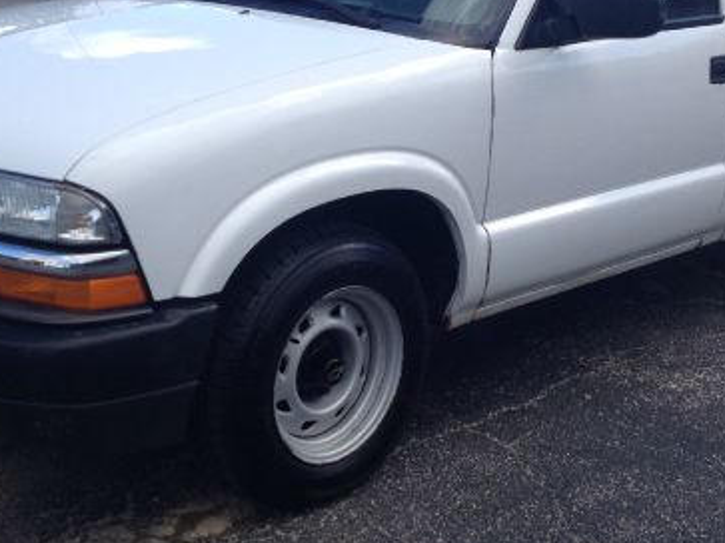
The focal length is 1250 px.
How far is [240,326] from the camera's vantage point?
3.20m

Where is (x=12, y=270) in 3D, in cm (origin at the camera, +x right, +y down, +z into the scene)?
(-82, 0, 293)

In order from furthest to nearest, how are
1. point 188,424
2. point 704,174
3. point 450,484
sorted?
1. point 704,174
2. point 450,484
3. point 188,424

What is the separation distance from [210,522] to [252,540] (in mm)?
158

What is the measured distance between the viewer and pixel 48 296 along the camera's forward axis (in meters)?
2.93

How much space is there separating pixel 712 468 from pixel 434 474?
899mm

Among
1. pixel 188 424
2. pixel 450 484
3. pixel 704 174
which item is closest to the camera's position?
pixel 188 424

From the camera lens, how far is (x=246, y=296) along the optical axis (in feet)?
10.6

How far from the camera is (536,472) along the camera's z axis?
12.8 feet

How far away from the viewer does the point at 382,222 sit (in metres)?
3.77

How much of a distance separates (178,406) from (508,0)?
5.40ft

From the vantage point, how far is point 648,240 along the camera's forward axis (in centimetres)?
452

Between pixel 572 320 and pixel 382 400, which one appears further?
pixel 572 320

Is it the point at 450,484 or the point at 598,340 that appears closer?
the point at 450,484

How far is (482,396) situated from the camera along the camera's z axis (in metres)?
4.51

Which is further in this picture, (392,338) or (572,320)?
(572,320)

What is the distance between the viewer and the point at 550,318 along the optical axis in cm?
535

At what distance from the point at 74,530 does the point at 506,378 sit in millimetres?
1821

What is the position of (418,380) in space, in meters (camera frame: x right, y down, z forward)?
(0.17, 0.33, 3.82)

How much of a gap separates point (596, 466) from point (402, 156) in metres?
1.22

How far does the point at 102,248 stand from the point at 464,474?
1498 millimetres

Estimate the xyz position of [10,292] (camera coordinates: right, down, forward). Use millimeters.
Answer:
(-828, 49, 2953)

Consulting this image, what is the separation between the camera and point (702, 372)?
15.8ft
